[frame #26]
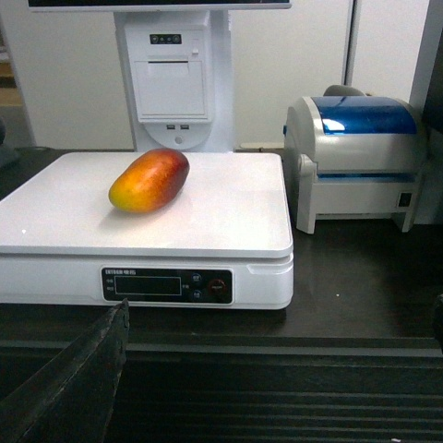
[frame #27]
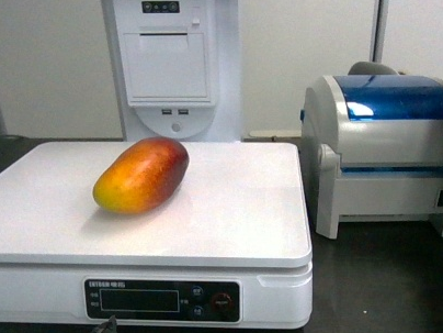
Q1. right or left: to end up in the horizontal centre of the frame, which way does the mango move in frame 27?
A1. Right.

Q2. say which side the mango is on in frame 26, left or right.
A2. Left.

